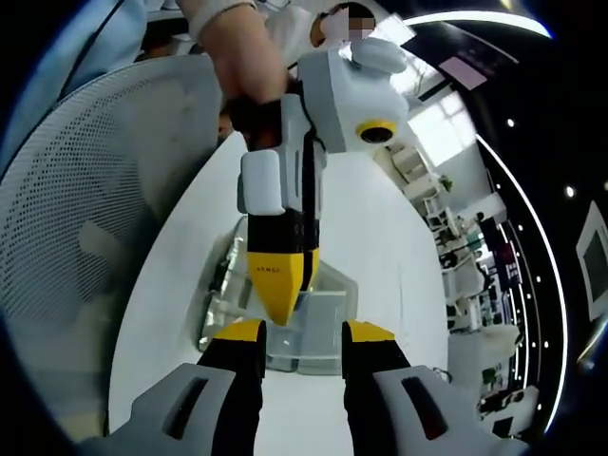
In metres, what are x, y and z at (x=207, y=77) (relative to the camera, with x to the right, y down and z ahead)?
(-0.129, -0.207, 0.183)

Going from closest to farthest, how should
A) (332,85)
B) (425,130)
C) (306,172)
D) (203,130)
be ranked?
(332,85)
(306,172)
(203,130)
(425,130)

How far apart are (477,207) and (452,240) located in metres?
2.179

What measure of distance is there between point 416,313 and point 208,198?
0.663m

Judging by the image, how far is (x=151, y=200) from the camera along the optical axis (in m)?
0.201

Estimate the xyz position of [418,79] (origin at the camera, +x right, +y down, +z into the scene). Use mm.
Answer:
(2522, -3422, 2924)

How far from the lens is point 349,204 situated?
0.506 meters

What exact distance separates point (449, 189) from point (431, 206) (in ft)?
2.806

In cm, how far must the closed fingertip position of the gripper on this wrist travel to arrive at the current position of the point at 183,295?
15.6

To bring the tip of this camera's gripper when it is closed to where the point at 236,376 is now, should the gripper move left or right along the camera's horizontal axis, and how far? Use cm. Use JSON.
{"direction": "left", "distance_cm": 2.8}

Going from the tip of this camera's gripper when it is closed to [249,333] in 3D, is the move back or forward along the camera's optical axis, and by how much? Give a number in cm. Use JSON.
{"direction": "back", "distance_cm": 3.9}

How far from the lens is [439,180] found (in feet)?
10.911

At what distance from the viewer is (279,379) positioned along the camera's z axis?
218mm

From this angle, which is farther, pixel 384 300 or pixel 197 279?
pixel 384 300

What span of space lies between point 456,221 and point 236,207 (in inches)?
169.35

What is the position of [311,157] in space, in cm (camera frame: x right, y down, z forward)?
(0.5, -5.8, 14.6)

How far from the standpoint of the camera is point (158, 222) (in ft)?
0.721

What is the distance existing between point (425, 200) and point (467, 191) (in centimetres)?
242.7

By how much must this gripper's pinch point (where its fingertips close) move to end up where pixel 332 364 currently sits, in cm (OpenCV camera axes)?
(3.7, 13.1, 12.6)

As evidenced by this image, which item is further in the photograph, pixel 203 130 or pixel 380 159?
pixel 380 159

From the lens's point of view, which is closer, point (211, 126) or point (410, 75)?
point (211, 126)

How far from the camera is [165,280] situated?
0.183 meters

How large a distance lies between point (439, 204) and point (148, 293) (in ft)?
12.472

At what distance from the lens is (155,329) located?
153mm

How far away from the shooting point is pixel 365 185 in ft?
2.076

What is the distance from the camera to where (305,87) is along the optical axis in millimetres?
93

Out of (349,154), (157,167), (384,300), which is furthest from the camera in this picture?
(349,154)
